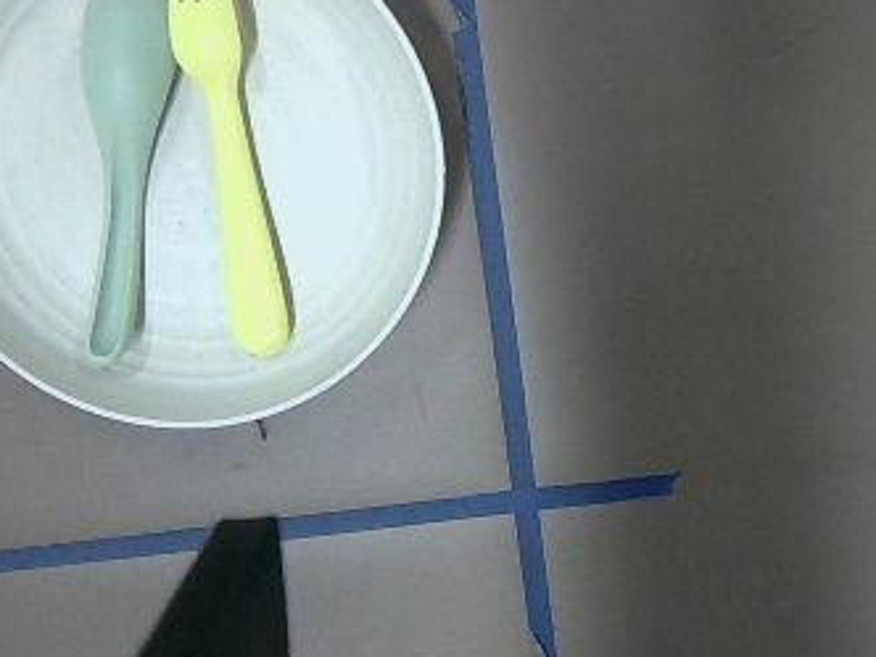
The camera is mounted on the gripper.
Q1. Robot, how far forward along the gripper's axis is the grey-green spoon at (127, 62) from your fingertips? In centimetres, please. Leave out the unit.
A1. 30.5

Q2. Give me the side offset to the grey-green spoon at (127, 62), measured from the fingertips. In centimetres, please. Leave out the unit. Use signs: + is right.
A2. -17.8

